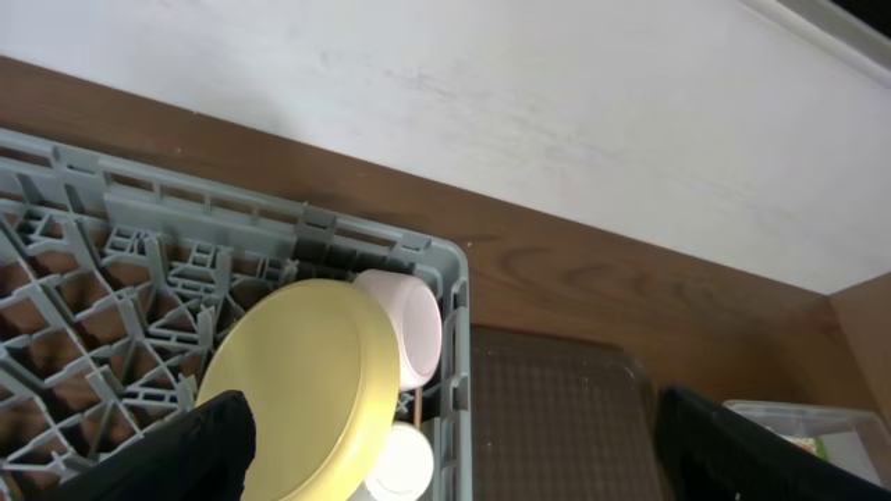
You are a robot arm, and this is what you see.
I need the distance from the fingertips to the round yellow plate near (308, 354). Report lengths in m. Reply in plain English. Answer: Approximately 0.249 m.
